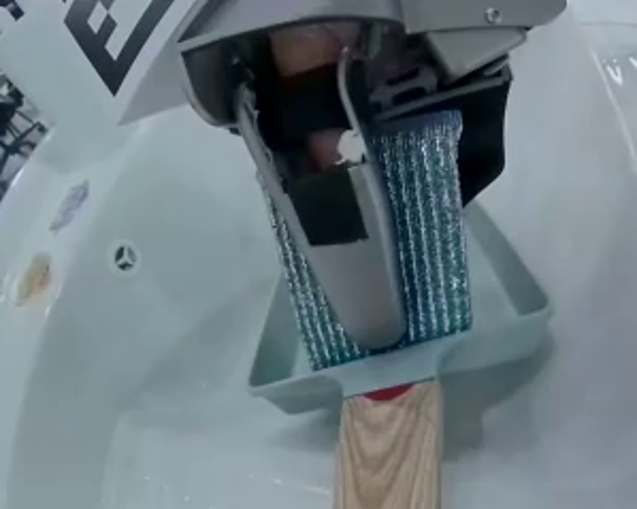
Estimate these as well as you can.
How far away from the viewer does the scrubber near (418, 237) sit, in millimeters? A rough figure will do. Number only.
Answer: 123
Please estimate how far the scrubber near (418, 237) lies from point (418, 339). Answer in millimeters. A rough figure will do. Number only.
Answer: 41
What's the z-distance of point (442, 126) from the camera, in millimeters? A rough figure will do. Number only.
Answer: 119
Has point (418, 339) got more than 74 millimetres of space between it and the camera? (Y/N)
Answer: Y
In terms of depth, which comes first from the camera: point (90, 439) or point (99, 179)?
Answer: point (90, 439)
